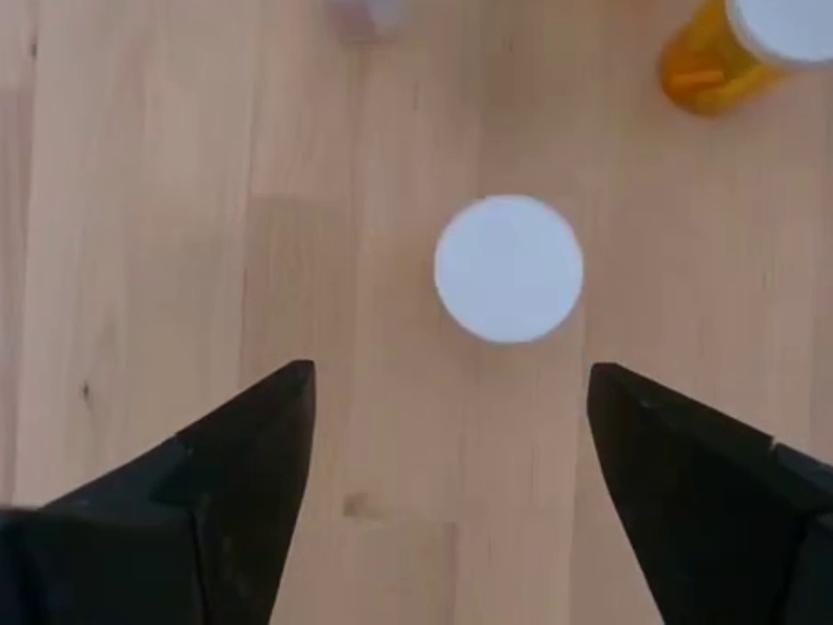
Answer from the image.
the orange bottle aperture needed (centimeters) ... 4.3
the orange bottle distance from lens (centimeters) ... 17.5
